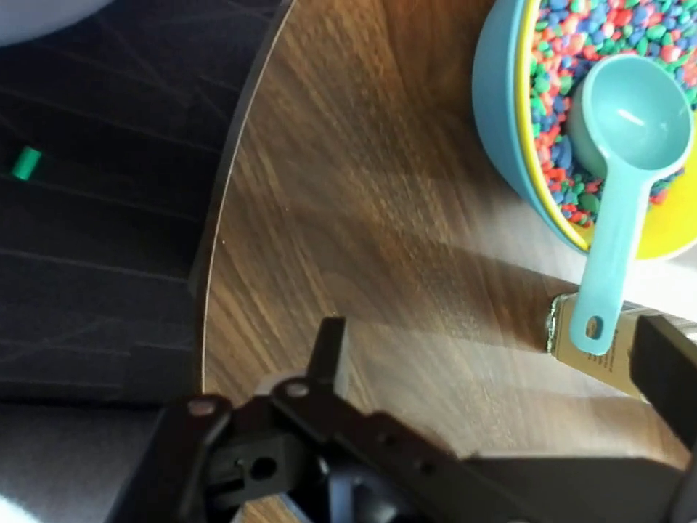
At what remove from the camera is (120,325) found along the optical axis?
126.6 centimetres

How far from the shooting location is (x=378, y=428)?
9.4cm

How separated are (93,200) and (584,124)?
1.159m

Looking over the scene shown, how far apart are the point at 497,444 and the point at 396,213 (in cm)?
17.9

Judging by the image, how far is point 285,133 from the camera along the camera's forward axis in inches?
9.36

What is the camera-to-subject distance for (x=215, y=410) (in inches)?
4.26

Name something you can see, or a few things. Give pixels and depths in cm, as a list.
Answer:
- rounded blue bowl (495, 109): 22.2 cm
- brown wood-grain tabletop (375, 197): 26.3 cm
- pale turquoise plastic scoop (624, 203): 22.5 cm

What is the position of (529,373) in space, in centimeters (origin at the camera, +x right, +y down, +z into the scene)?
(11.9, 7.4, 34.0)

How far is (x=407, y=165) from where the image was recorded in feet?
0.871

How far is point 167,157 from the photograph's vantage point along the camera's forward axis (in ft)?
4.043

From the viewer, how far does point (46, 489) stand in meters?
0.894

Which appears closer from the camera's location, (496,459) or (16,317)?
(496,459)

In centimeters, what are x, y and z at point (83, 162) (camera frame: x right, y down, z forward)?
(-54.9, -20.7, 116.9)

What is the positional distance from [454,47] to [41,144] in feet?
3.614

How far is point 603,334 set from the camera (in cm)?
22.4

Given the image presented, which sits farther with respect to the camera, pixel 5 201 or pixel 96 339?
pixel 96 339

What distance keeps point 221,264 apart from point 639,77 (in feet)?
0.702

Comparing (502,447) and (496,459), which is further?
(502,447)
